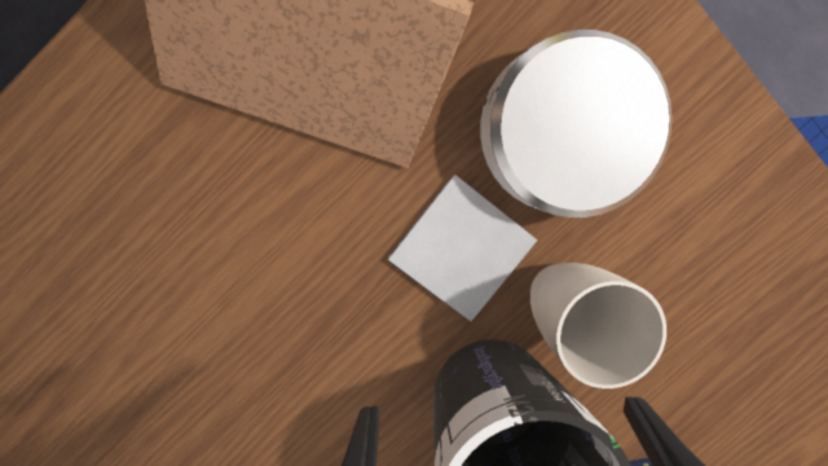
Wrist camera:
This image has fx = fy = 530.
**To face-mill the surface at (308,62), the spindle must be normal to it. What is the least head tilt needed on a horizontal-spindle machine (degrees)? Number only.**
41

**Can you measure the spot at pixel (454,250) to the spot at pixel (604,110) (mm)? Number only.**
98

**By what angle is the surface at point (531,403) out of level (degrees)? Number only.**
87

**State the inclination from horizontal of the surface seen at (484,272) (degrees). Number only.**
0

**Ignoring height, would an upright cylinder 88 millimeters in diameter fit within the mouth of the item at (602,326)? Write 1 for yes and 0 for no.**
0

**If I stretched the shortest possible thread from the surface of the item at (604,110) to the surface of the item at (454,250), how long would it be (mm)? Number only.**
10

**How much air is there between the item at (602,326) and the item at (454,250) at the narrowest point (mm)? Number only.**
12

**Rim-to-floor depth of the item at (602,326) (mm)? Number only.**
65

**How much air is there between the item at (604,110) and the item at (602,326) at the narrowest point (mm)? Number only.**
23

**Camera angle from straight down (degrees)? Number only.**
10

